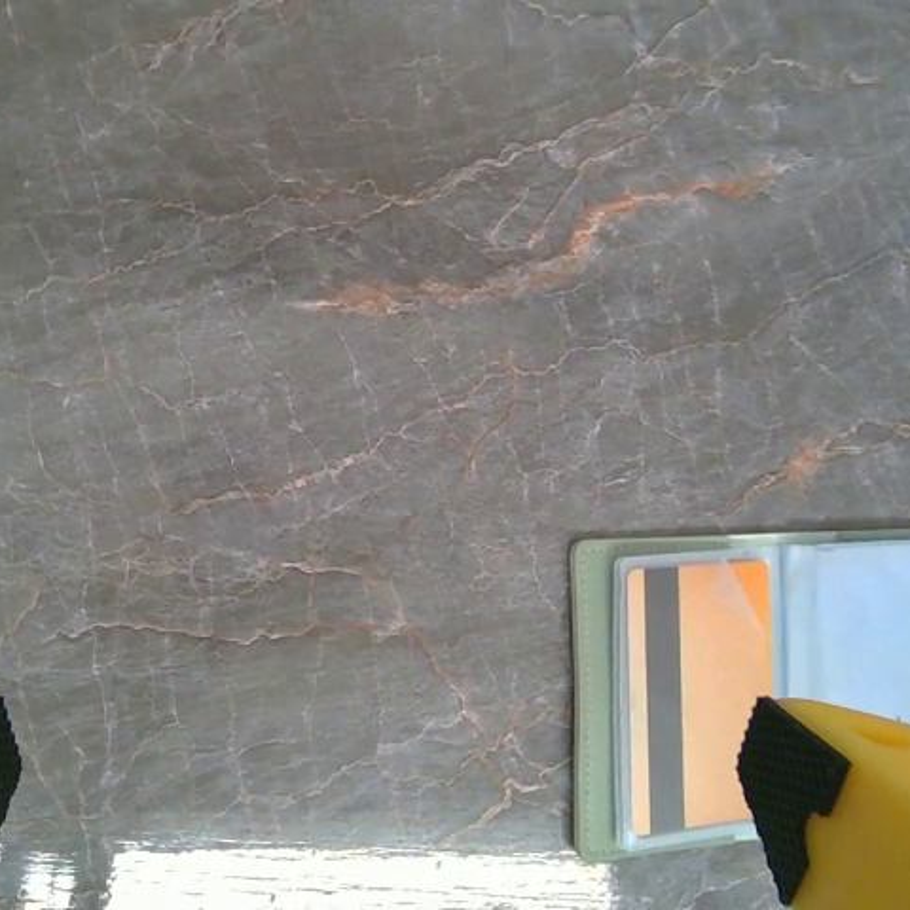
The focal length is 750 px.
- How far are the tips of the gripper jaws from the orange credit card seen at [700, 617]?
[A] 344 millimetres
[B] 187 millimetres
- [B] 187 millimetres
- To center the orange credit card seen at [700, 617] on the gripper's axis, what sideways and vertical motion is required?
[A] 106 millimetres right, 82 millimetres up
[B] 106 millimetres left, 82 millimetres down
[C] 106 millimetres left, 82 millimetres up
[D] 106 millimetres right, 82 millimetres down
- [D] 106 millimetres right, 82 millimetres down
